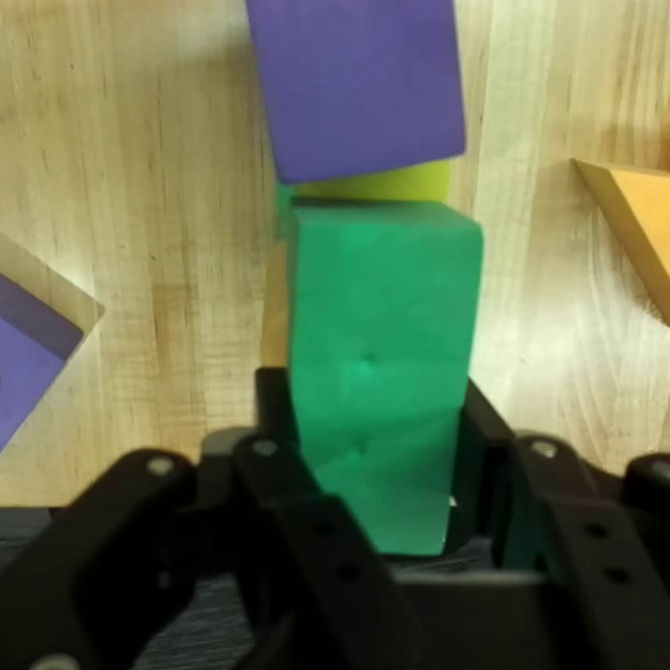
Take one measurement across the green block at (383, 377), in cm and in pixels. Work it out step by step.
Actual size: about 3.8 cm
Opposite edges: (289, 374), (466, 380)
Size in the image = sqrt((466 - 289)^2 + (380 - 374)^2) = 177 px
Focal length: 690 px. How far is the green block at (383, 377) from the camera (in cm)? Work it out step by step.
Distance = focal length * actual size / size in the image = 690 * 3.8 / 177 = 14.8 cm
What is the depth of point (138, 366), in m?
0.36
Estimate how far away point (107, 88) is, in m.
0.31
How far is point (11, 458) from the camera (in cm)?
38.8
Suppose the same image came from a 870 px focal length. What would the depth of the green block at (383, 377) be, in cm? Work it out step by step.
Distance = focal length * actual size / size in the image = 870 * 3.8 / 177 = 18.7 cm
